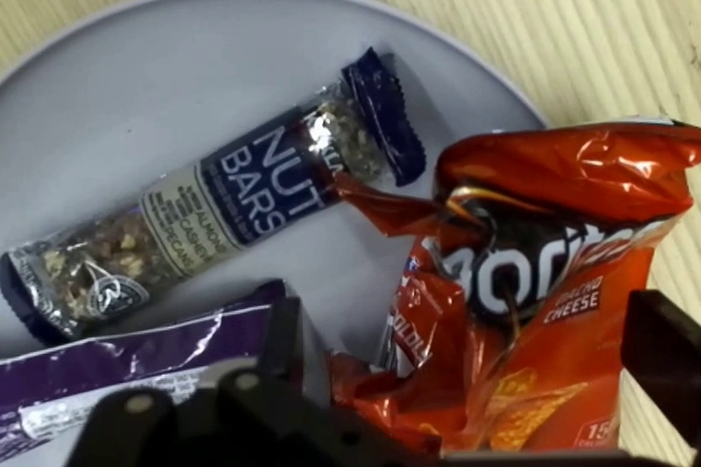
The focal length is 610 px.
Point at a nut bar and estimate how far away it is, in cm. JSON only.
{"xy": [79, 276], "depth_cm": 21.1}
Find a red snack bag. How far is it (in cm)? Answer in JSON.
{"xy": [550, 213], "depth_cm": 15.4}
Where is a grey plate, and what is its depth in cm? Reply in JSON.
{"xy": [192, 61], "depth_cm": 21.4}
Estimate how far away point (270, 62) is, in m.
0.21
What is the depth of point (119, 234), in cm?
20.9
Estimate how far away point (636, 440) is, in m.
0.25
